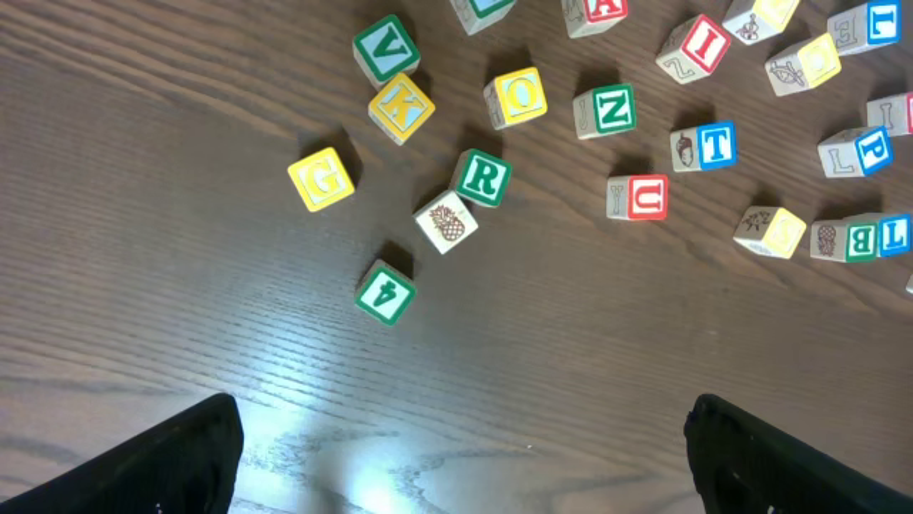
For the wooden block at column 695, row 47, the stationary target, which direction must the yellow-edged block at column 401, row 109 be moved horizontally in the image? right
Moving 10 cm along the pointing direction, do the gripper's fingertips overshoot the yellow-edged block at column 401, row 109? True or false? false
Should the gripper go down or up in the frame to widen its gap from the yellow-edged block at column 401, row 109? down
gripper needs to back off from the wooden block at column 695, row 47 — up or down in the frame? down
